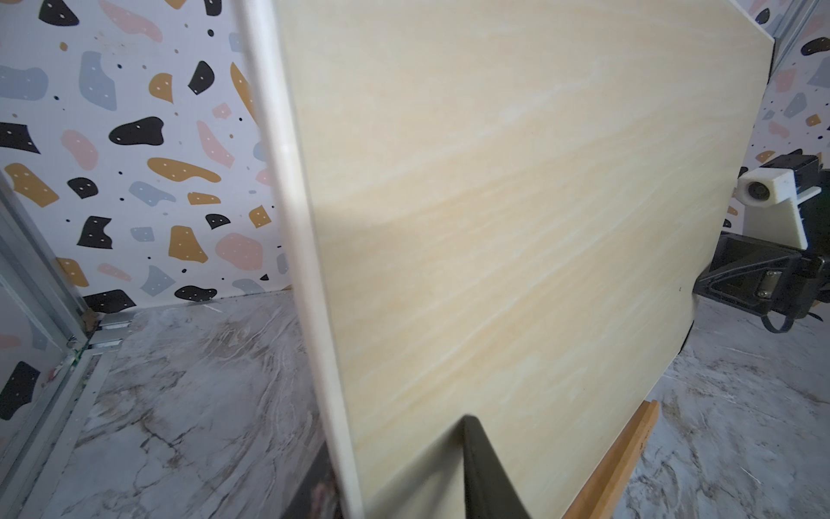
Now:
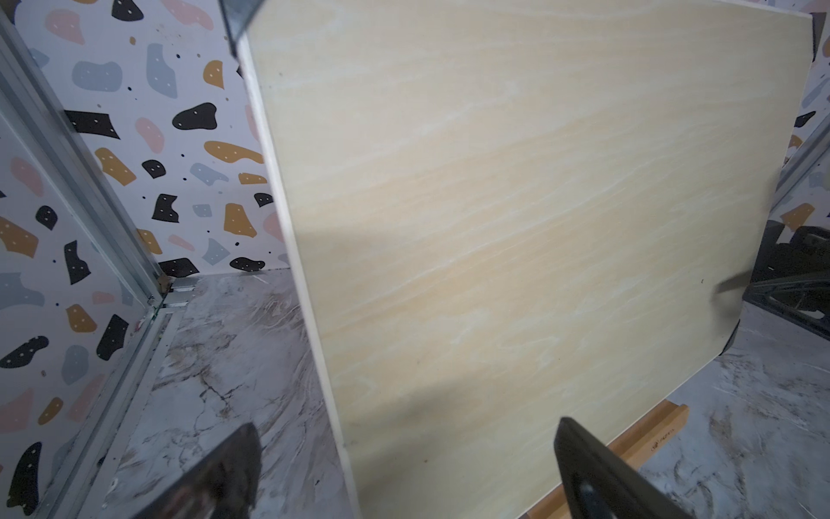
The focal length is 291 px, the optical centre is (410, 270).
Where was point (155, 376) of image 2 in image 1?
[79, 429]
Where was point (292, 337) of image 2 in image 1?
[253, 367]
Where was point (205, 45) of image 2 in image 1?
[152, 57]
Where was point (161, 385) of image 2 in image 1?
[88, 439]
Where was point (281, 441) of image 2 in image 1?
[247, 485]
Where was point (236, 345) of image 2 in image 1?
[186, 383]
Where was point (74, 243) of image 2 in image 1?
out of view
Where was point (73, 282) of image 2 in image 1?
out of view
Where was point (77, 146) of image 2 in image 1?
out of view
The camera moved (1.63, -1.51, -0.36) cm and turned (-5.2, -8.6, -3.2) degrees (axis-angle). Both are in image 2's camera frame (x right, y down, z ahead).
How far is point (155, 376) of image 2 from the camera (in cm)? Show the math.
Same point in image 1: (79, 429)
Lens distortion: small, but non-square pixels can throw off triangulation
Depth by eye ~ 32.2 cm
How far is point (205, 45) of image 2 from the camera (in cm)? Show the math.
Same point in image 1: (152, 57)
Lens distortion: small, but non-square pixels can throw off triangulation
Depth by eye ~ 29.1 cm
